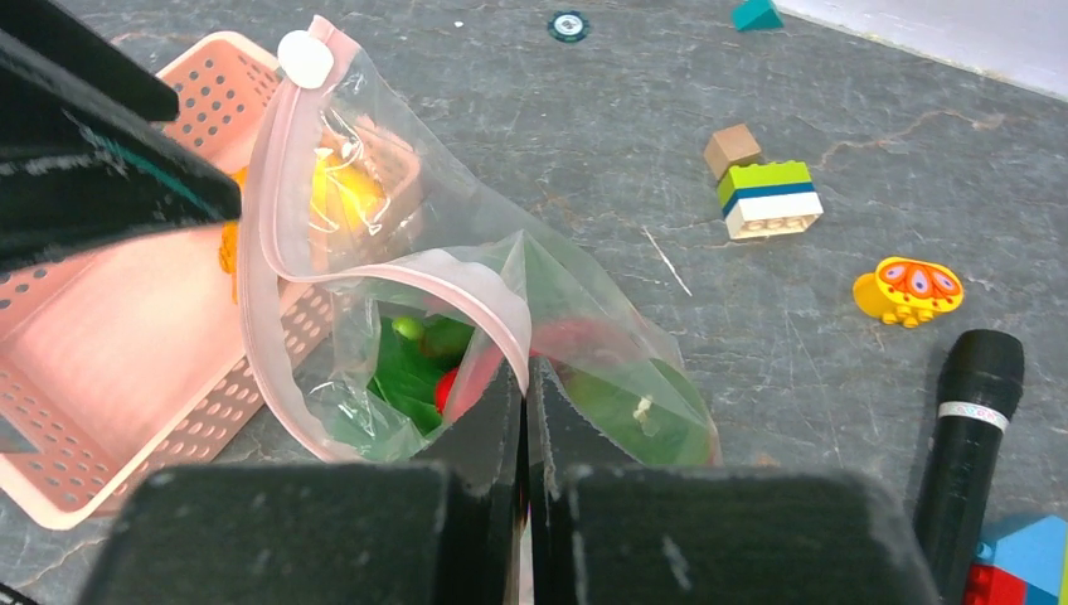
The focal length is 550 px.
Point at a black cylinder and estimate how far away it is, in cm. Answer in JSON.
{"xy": [964, 429], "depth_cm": 36.0}
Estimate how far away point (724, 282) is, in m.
0.431
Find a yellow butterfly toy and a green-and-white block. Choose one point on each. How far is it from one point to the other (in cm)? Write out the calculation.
Yellow butterfly toy: at (907, 290), depth ≈ 39.7 cm
Green-and-white block: at (768, 199), depth ≈ 42.2 cm
Gap across the image ≈ 11.6 cm
Depth gap = 42.2 - 39.7 = 2.5 cm
Distance = √(gap across the image² + depth gap²) = √(11.6² + 2.5²) = 11.9 cm
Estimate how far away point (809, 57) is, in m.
0.520
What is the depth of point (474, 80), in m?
0.500
